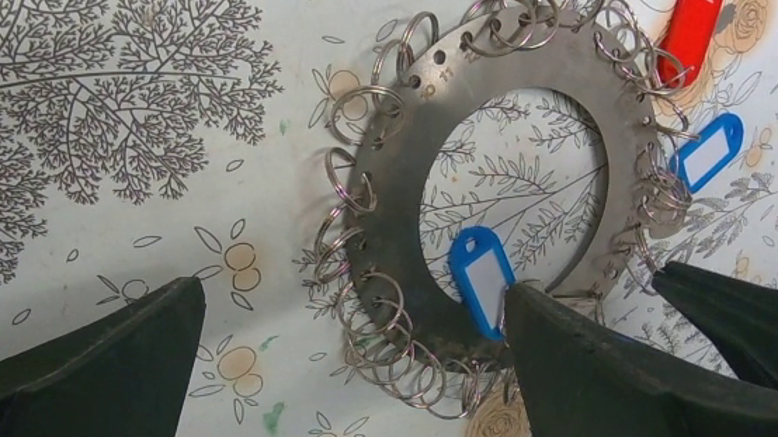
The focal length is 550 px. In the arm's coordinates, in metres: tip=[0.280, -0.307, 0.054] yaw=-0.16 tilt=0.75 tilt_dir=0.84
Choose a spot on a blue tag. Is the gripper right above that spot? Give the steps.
Blue tag: at (478, 260)
Where the gripper would land: (304, 257)
Offset right in the picture ~ 0.067 m
Offset up in the picture ~ -0.009 m
Picture right, in the arm's axes = (cos(yaw), sin(yaw)) = (cos(-0.16), sin(-0.16)) = (0.987, -0.159)
Picture up, in the arm's axes = (-sin(yaw), cos(yaw)) = (0.159, 0.987)
Move = offset right * picture right + offset up * picture up = 0.067 * (0.987, -0.159) + (-0.009) * (0.159, 0.987) = (0.065, -0.020) m
Goal = tip + move = (0.280, -0.307) + (0.065, -0.020) = (0.345, -0.327) m
Length of the move = sqrt(0.065**2 + (-0.020)**2) = 0.068 m
Lined up (within 0.02 m)? 0.068 >= 0.02, so no
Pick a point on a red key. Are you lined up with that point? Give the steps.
Red key: at (700, 0)
Where the gripper would land: (304, 257)
Offset right in the picture ~ 0.165 m
Offset up in the picture ~ 0.087 m
Picture right, in the arm's axes = (cos(yaw), sin(yaw)) = (cos(-0.16), sin(-0.16)) = (0.987, -0.159)
Picture up, in the arm's axes = (-sin(yaw), cos(yaw)) = (0.159, 0.987)
Move = offset right * picture right + offset up * picture up = 0.165 * (0.987, -0.159) + 0.087 * (0.159, 0.987) = (0.177, 0.060) m
Goal = tip + move = (0.280, -0.307) + (0.177, 0.060) = (0.457, -0.247) m
Length of the move = sqrt(0.177**2 + 0.060**2) = 0.187 m
Lined up (within 0.02 m)? 0.187 >= 0.02, so no
